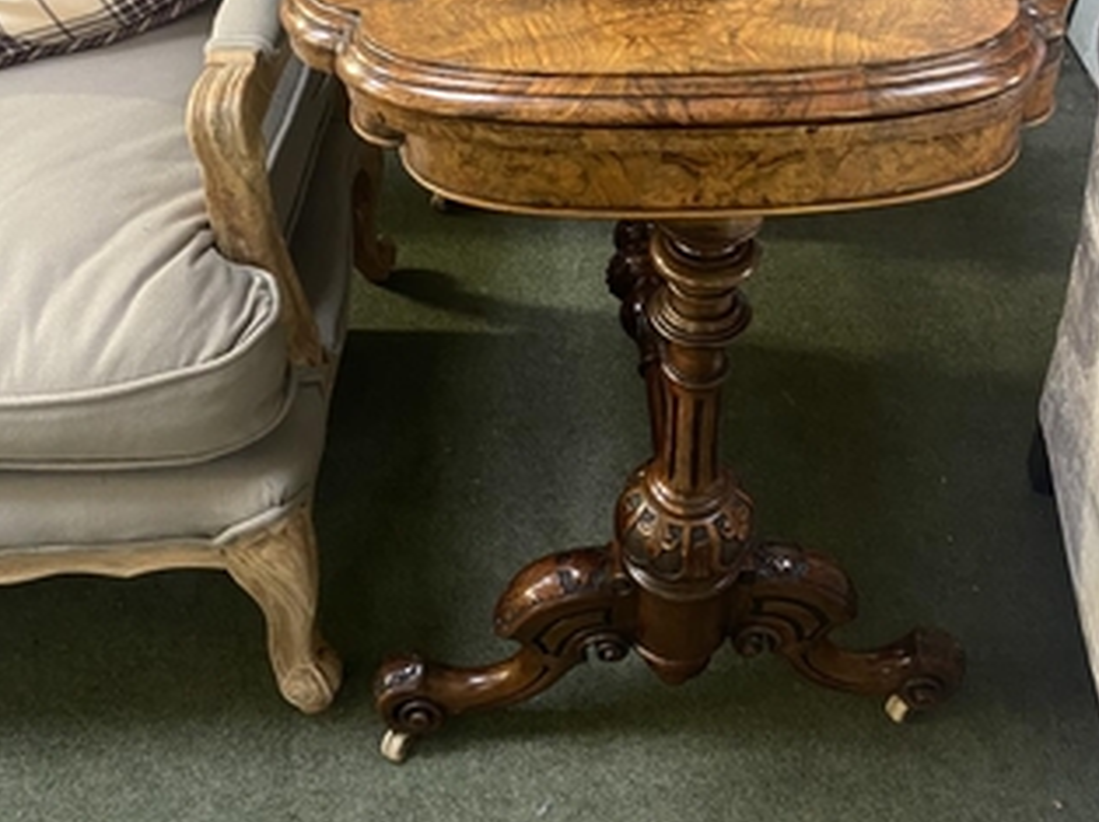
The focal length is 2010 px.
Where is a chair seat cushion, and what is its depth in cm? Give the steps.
Position in the image: (103, 271)
Endpoints: (71, 54), (134, 466)
Size in the image = √((134 − 71)² + (466 − 54)²) = 417 px
True size ≈ 32.6 cm
Distance = focal length × true size ÷ size in the image = 2010 × 32.6 ÷ 417 = 157.1 cm
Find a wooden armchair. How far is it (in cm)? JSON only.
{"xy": [173, 145], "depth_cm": 167.5}
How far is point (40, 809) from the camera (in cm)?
173.1
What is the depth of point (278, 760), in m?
1.77
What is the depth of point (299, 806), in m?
1.73
